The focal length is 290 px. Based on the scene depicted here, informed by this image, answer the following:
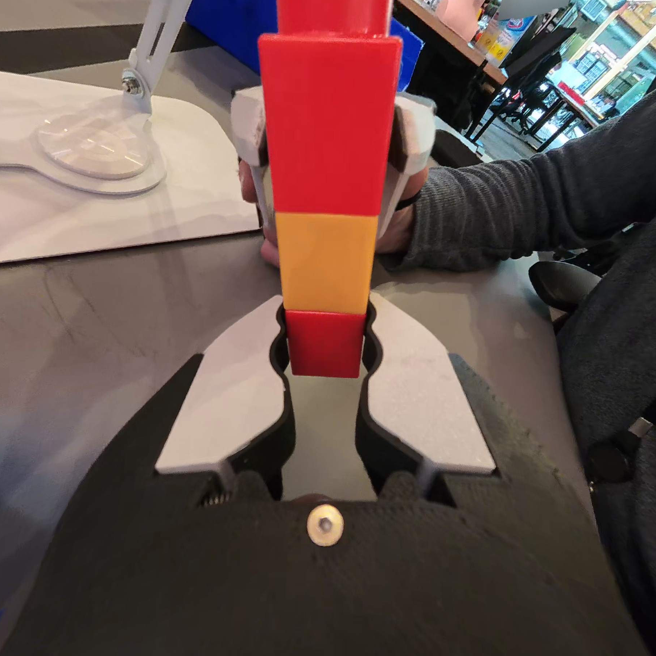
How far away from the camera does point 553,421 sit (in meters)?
0.292

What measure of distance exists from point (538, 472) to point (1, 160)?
0.952 feet

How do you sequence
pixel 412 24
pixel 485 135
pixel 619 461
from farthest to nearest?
pixel 485 135
pixel 412 24
pixel 619 461

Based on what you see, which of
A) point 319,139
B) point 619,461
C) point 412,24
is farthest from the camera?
point 412,24

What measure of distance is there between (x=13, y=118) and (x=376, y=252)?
0.921 feet

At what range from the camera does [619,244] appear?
1957 millimetres

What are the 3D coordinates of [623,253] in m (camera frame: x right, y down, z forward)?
(0.296, -0.075, 0.294)

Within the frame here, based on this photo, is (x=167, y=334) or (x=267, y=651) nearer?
(x=267, y=651)

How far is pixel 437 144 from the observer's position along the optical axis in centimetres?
50.4

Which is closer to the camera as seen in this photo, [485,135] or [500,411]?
[500,411]

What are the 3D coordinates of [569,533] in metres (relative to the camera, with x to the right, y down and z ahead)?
(0.042, 0.036, 0.053)

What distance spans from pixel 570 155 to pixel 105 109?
0.452m

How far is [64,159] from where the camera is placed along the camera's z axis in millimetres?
183

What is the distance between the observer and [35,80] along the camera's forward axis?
213mm

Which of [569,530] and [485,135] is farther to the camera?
[485,135]

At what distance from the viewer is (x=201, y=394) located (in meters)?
0.078

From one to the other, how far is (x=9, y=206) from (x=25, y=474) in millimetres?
148

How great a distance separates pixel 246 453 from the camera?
0.065 meters

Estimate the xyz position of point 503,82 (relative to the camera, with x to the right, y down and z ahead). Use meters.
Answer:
(0.825, -1.160, 1.362)

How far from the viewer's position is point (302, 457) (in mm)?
172

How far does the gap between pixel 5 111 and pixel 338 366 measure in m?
0.279

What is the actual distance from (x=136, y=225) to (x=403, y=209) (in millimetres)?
206

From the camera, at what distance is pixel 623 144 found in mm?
292
